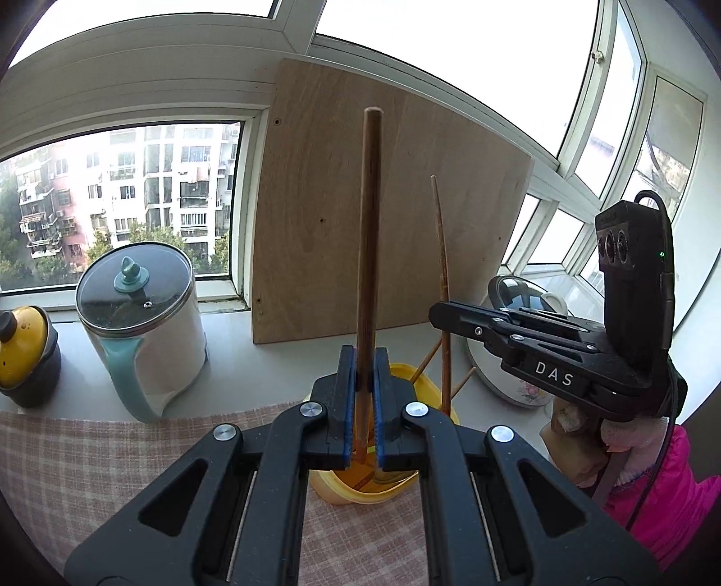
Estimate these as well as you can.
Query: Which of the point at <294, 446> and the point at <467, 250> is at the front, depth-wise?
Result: point at <294, 446>
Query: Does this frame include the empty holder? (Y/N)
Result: N
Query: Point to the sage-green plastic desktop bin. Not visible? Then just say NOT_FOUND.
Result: NOT_FOUND
